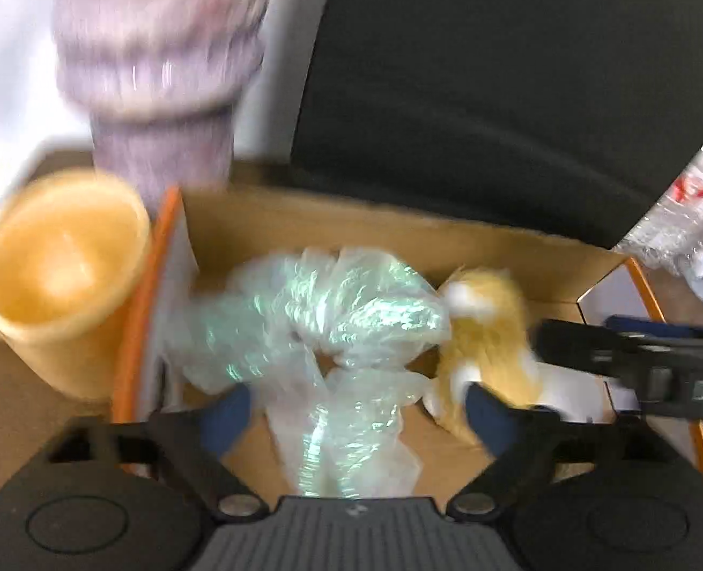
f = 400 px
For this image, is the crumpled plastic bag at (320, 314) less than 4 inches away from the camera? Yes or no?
No
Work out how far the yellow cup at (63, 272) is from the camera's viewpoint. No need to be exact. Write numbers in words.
Seven inches
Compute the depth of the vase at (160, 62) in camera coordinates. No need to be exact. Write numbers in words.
Six inches
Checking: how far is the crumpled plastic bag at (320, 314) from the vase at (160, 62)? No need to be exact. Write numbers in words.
Six inches
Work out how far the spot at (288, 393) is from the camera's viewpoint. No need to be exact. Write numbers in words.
Seven inches
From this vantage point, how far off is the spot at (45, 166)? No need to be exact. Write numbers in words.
Eleven inches
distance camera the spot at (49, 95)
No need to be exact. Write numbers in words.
Ten inches
